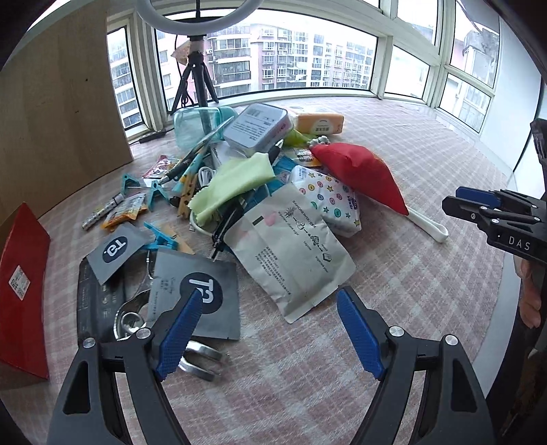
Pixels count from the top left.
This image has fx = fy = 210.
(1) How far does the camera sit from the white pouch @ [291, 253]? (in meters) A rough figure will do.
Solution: approx. 0.16 meters
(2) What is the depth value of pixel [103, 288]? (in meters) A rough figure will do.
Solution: approx. 0.16 meters
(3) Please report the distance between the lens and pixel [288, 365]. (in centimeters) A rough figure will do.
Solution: approx. 14 centimeters
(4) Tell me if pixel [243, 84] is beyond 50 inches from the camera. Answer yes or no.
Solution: no
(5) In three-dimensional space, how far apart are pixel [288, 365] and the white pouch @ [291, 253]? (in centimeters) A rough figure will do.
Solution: approx. 9 centimeters
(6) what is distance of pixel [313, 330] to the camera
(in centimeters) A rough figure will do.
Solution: approx. 16 centimeters
